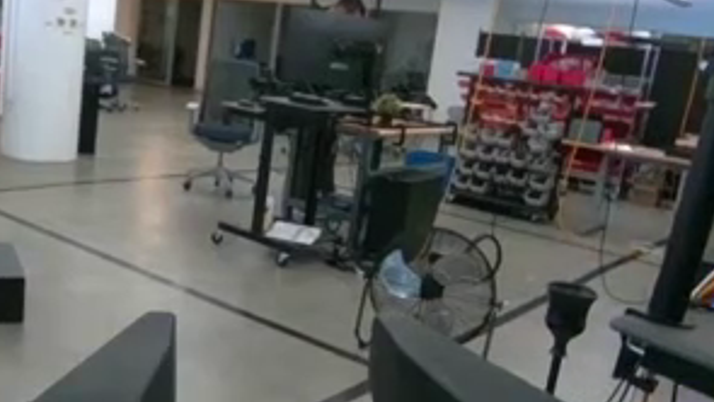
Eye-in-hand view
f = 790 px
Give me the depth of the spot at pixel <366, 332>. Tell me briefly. The distance from the camera to the spot at pixel <366, 332> is 3.4 metres.
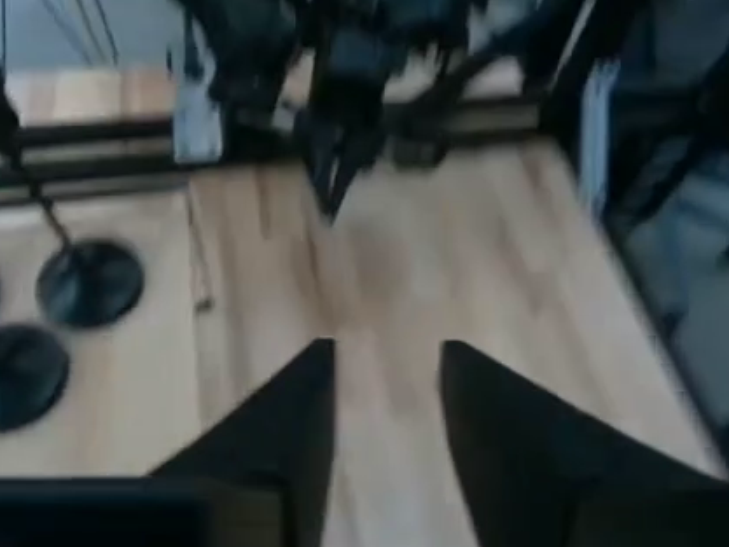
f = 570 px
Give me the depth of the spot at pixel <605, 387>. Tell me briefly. The distance from the camera to the spot at pixel <605, 387> is 0.5 metres.
